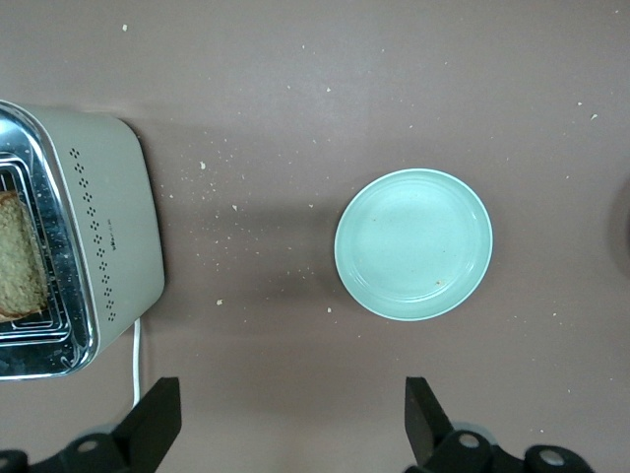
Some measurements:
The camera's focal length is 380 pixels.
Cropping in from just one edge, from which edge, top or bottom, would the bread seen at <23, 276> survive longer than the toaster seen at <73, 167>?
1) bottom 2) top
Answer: 2
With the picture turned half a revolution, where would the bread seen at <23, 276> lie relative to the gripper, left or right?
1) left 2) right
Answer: 2
